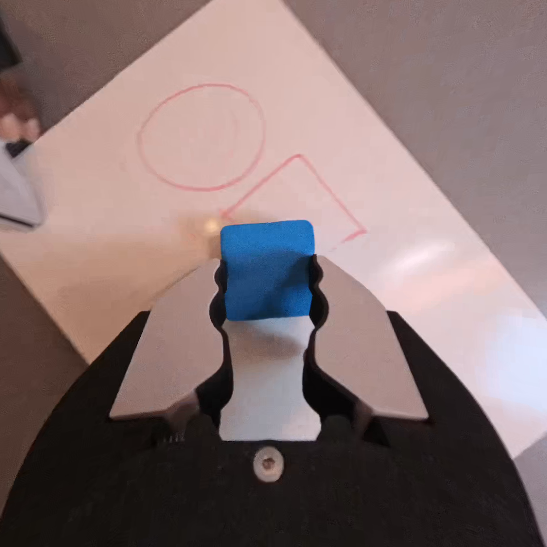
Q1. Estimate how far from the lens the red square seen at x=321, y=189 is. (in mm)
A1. 161 mm

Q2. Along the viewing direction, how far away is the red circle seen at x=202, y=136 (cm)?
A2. 16 cm

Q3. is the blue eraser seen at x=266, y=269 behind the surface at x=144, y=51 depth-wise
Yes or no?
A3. No

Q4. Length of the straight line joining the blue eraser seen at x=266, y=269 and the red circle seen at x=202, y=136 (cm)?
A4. 9 cm

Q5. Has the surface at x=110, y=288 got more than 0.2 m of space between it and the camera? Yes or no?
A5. No

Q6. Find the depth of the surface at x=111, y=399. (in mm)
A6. 63 mm

